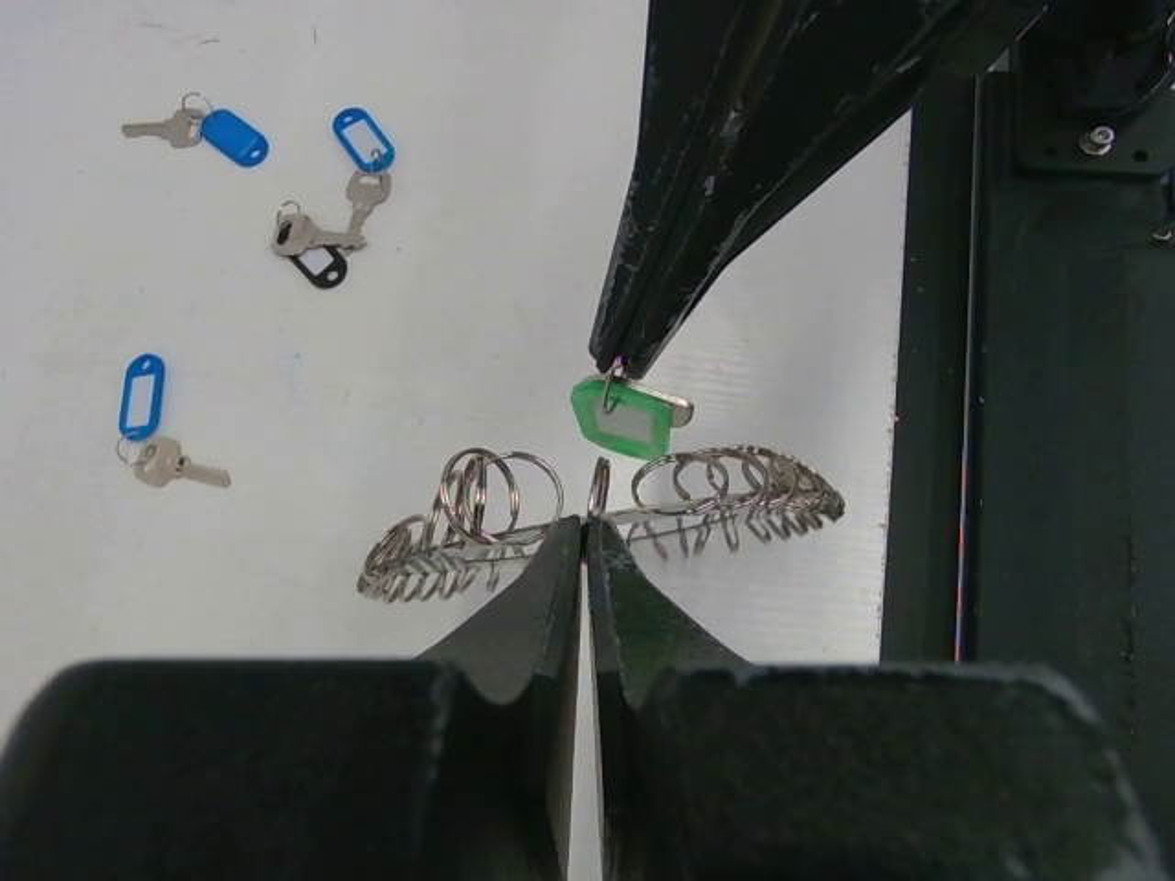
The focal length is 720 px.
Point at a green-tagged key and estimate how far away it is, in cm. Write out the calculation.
Position in the image: (626, 417)
Edges: (571, 398), (668, 432)
Apparent span = sqrt((668 - 571)^2 + (432 - 398)^2) = 103 px
Physical span: about 2.1 cm
Depth = focal length * physical span / apparent span = 720 * 2.1 / 103 = 14.7 cm
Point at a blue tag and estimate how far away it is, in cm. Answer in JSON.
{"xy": [223, 129], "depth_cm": 41.3}
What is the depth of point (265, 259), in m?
0.392
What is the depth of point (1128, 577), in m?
0.303
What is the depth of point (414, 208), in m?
0.390
